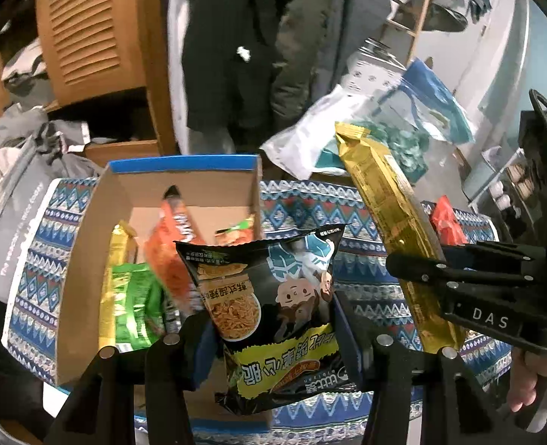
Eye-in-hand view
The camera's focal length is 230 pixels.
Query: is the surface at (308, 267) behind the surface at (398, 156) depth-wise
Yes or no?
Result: no
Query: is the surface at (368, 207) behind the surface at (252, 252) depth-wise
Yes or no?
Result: yes
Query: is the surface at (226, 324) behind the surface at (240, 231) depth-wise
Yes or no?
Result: no
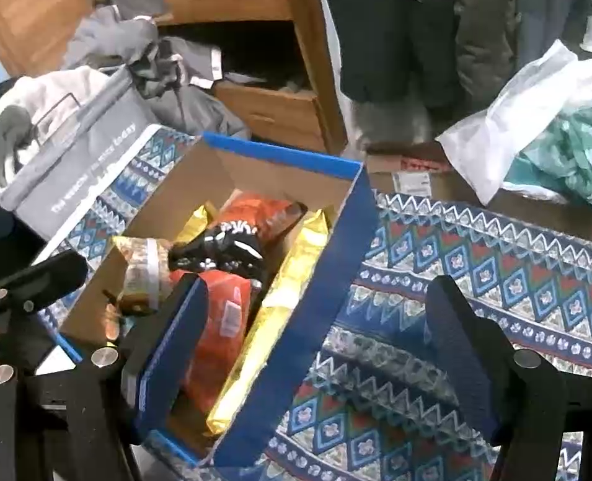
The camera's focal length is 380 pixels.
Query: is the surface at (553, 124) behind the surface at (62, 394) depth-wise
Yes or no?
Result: yes
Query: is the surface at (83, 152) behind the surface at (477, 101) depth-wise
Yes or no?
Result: yes
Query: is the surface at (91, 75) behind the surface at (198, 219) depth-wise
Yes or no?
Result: yes
